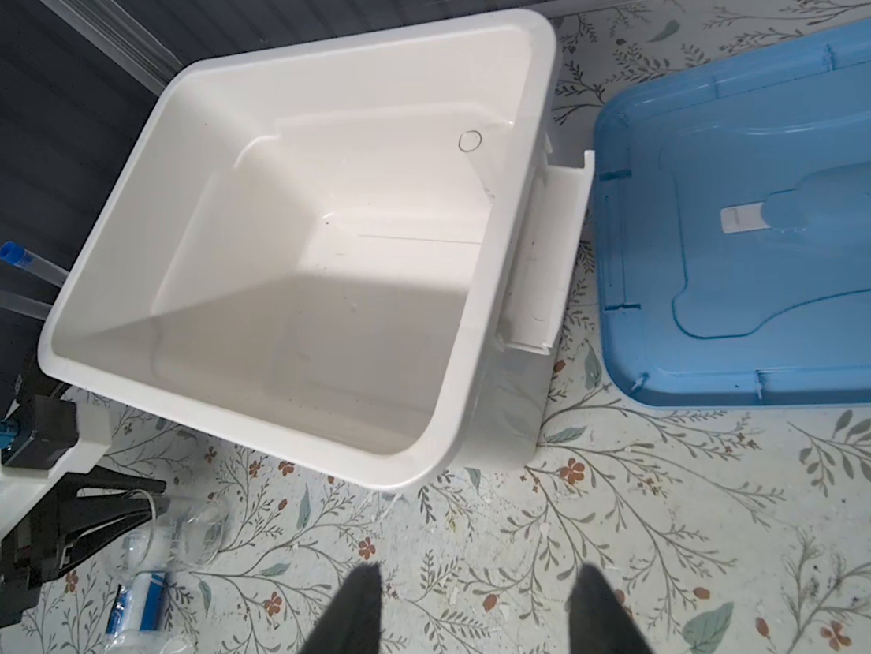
The camera sees the white bin at a depth of 504 mm.
Side to side, the width of the white bin is about 235 mm.
